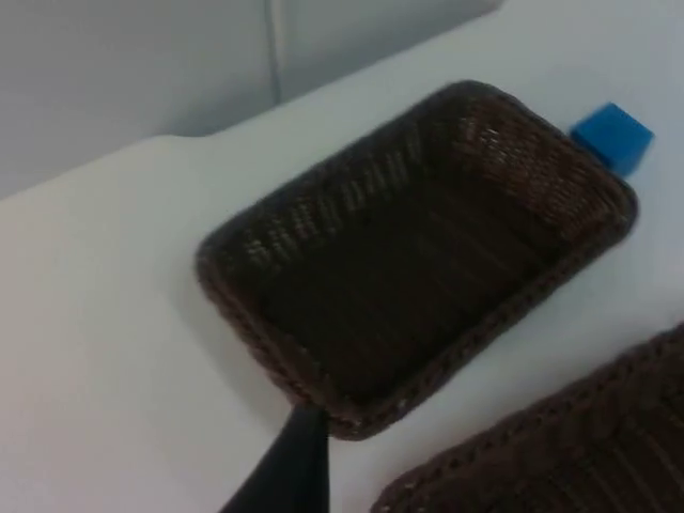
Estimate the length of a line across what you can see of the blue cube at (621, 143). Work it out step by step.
Real span ≈ 5.8 cm
Edge pixels: (588, 116), (641, 159)
Span in the image = √((641 − 588)² + (159 − 116)²) = 68 px
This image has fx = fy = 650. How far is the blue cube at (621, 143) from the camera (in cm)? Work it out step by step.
Distance = focal length × real span / span in the image = 650 × 5.8 / 68 = 55.4 cm
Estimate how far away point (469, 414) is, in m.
0.47
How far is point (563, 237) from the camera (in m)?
0.53
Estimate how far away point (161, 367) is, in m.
0.49
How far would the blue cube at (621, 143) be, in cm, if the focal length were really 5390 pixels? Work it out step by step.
Distance = focal length × real span / span in the image = 5390 × 5.8 / 68 = 459.7 cm
